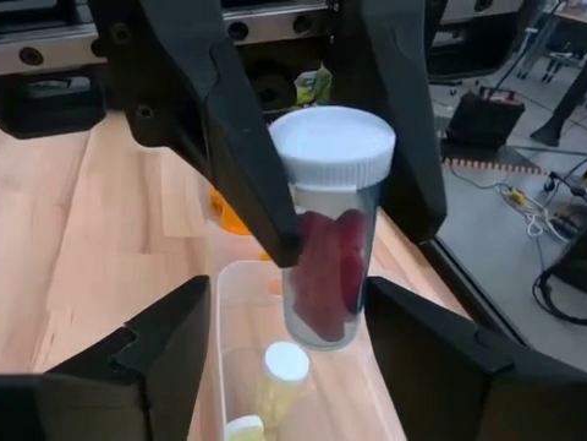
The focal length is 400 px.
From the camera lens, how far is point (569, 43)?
5079mm

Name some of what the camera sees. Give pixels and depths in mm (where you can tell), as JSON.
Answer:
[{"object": "clear bin", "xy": [232, 320]}, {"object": "medicine bottle", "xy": [329, 245], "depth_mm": 86}]

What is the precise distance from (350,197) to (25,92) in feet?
0.389

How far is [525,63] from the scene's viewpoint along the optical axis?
5066mm

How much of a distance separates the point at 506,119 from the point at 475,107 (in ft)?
1.044

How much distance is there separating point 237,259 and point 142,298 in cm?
10.2

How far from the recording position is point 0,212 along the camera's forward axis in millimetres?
353

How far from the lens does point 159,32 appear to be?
85 millimetres

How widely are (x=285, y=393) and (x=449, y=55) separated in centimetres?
19.7

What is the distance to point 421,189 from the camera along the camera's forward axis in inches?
3.13

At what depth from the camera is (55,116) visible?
0.127 meters

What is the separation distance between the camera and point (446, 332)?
0.247 feet

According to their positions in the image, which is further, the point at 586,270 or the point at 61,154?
the point at 586,270

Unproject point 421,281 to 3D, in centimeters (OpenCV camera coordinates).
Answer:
(13.5, 6.5, 43.8)

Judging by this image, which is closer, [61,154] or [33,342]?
[33,342]

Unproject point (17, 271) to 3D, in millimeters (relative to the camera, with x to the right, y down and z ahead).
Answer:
(-228, 42, 306)

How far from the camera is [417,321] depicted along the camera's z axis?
81 millimetres

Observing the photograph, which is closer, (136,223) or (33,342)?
(33,342)
